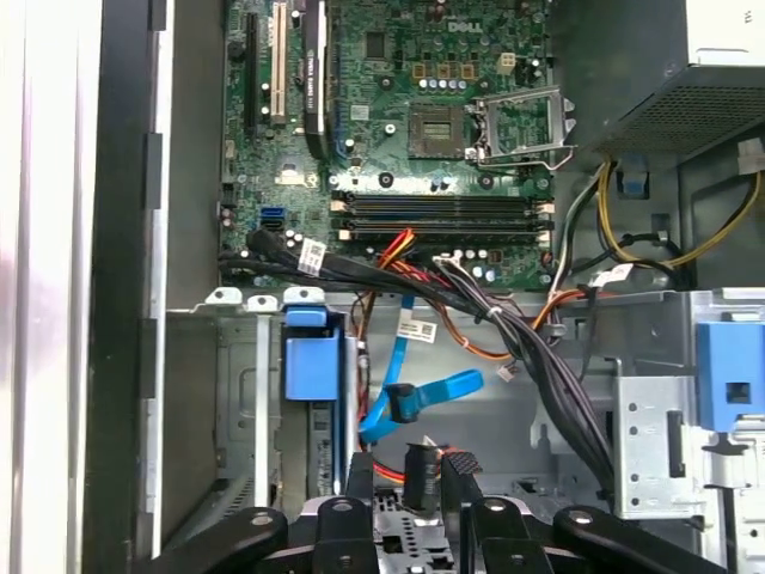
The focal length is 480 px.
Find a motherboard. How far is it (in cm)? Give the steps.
Pixel: (384, 116)
Edges: (225, 133), (558, 146)
Span in pixels = √((558 − 225)² + (146 − 133)²) = 333 px
Real span ≈ 24.0 cm
Distance from the camera = focal length × real span ÷ span in pixels = 480 × 24.0 ÷ 333 = 34.6 cm
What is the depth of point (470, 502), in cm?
12.0
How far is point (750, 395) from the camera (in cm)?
19.6
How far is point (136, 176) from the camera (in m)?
0.187
